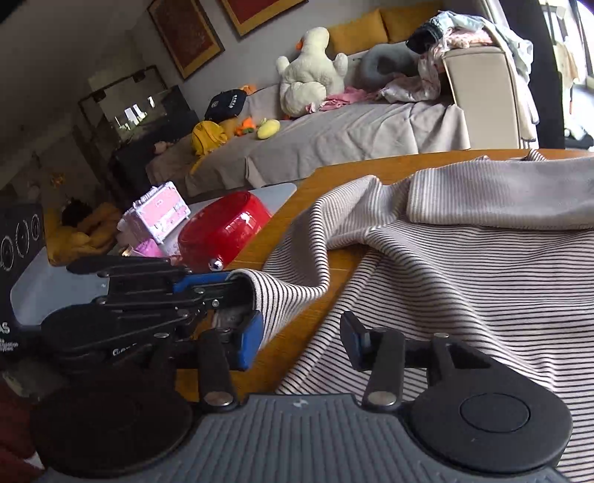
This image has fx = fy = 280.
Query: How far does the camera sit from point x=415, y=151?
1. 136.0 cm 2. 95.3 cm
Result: 2
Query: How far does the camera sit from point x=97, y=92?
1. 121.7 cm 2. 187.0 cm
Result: 2
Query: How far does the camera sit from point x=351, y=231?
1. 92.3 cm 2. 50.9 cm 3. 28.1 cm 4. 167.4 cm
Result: 3
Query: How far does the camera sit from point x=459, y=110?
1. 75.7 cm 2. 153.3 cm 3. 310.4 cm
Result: 1
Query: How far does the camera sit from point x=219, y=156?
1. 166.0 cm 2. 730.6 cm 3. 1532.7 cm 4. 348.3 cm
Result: 1
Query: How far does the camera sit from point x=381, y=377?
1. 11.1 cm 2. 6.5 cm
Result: 2
